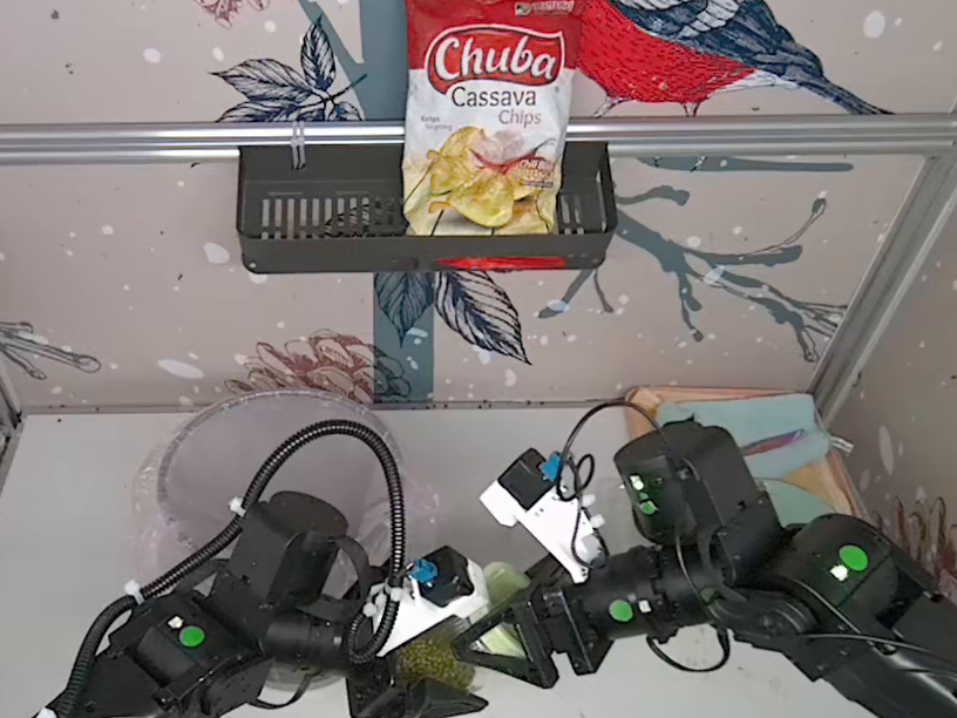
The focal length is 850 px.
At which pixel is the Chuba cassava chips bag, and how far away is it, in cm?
(488, 73), 86.0 cm
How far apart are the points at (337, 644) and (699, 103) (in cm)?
76.5
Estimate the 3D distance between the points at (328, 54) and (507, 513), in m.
0.604
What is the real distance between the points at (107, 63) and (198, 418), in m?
0.410
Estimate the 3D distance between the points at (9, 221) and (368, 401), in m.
0.541
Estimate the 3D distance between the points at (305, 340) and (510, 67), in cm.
47.8
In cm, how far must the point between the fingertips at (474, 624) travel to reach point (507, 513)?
10.6
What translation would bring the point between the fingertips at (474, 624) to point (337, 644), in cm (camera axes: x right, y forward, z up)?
-10.4, -4.9, -0.6
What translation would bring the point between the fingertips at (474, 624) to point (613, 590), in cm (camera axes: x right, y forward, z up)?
8.1, -9.0, 3.8
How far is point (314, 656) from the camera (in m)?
0.602
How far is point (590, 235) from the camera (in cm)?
96.1
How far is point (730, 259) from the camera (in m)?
1.117
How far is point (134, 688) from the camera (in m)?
0.503
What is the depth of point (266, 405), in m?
0.888
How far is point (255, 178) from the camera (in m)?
0.956
